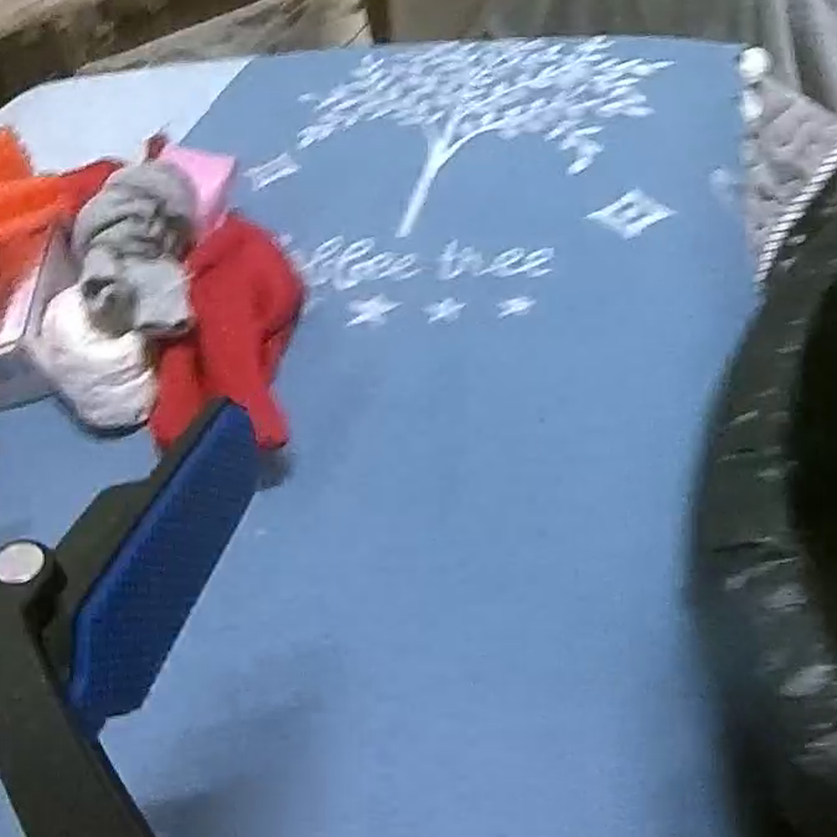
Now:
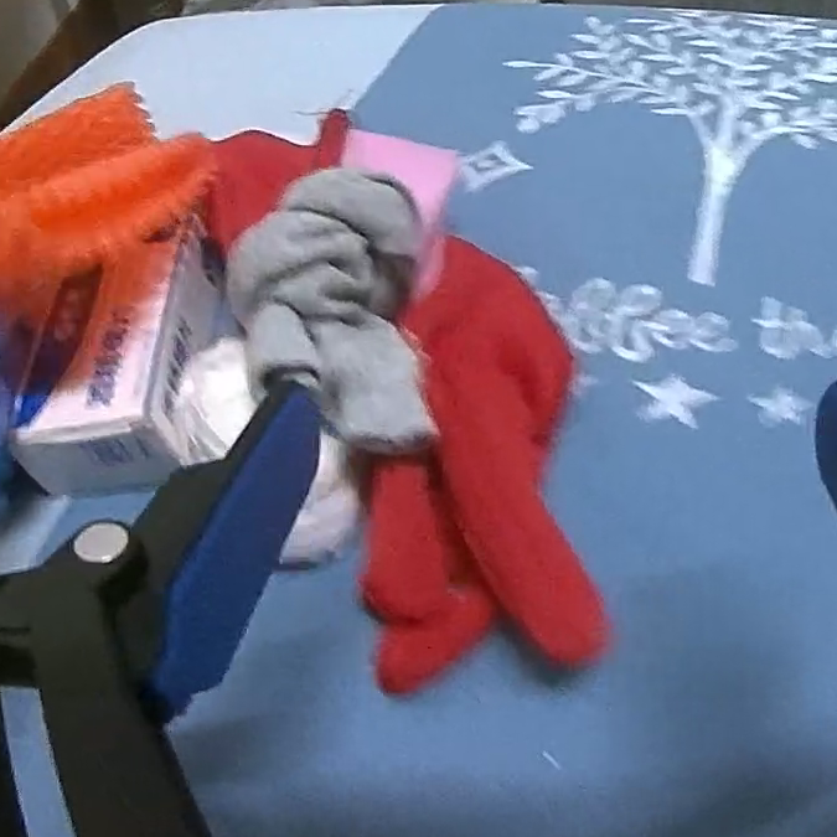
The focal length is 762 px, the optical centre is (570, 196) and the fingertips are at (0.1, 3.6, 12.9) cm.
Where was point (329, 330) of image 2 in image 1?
[131, 261]
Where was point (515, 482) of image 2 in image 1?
[241, 351]
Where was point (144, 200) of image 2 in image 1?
[25, 208]
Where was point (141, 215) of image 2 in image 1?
[23, 218]
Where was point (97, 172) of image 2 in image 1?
out of view
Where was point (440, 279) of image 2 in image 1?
[213, 236]
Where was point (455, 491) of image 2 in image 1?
[204, 355]
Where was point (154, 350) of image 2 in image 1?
[30, 300]
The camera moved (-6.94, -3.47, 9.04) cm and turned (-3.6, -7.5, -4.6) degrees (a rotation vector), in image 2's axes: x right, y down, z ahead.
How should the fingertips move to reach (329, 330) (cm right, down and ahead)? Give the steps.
In image 1: (131, 261)
Lens distortion: significant, but it mostly cancels in the depth
With the camera's turn undone = (131, 261) rotated by (3.6, 7.5, 4.6) degrees = (254, 181)
Disparity in y = 181 - 330 = -149 px
Pixels from centre = 181 - 196 = -15 px
Depth = (focal length · move down - pixels from centre · move ahead) / disparity = (762 · (-3.47) - (-15) · 9.04) / (-149) = (-2644.14 - (-135.6)) / (-149) = -2508.54 / (-149) = 16.8 cm
Right of the camera ≈ -5.5 cm
Down from the camera ≈ 3.1 cm
From the fingertips = (right, down, depth) - fingertips = (-5.5, 3.1, 16.8) - (0.1, 3.6, 12.9) = (-5.6, -0.5, 3.9) cm
Would the fingertips close on that exact spot? no
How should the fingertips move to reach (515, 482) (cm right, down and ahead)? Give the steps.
In image 1: (241, 351)
Lens distortion: significant, but it mostly cancels in the depth
With the camera's turn undone = (241, 351) rotated by (3.6, 7.5, 4.6) degrees = (347, 274)
Disparity in y = 274 - 482 = -208 px
Pixels from centre = 274 - 196 = 78 px
Depth = (focal length · move down - pixels from centre · move ahead) / disparity = (762 · (-3.47) - 78 · 9.04) / (-208) = (-2644.14 - 705.12) / (-208) = -3349.26 / (-208) = 16.1 cm
Right of the camera ≈ -1.2 cm
Down from the camera ≈ 6.4 cm
From the fingertips = (right, down, depth) - fingertips = (-1.2, 6.4, 16.1) - (0.1, 3.6, 12.9) = (-1.3, 2.8, 3.2) cm
Would the fingertips close on that exact spot? no
